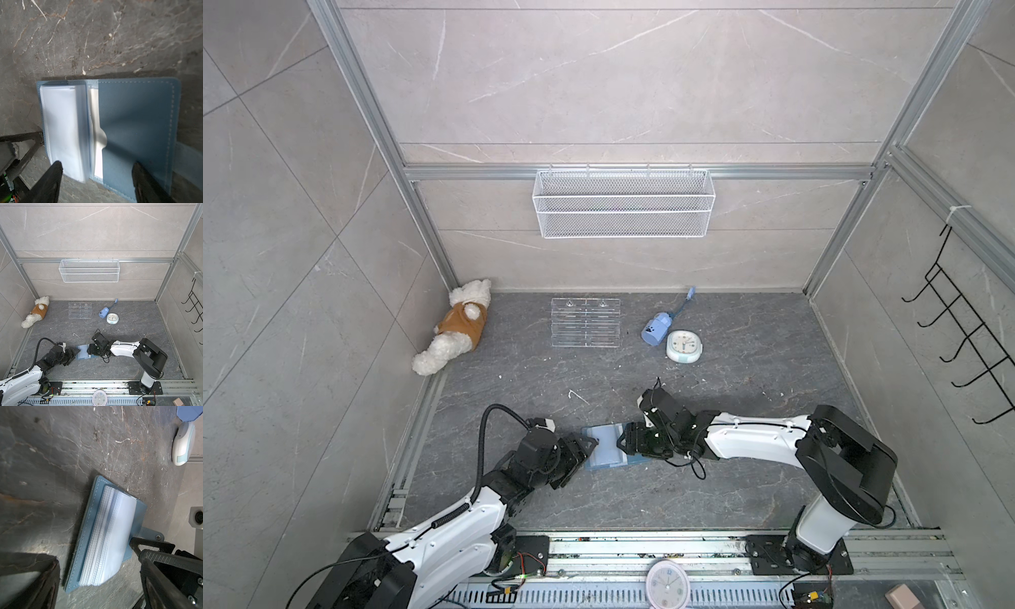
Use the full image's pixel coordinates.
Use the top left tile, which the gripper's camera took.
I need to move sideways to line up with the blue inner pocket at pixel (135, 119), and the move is 0.030 m right.
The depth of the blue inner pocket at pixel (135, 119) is 0.086 m.
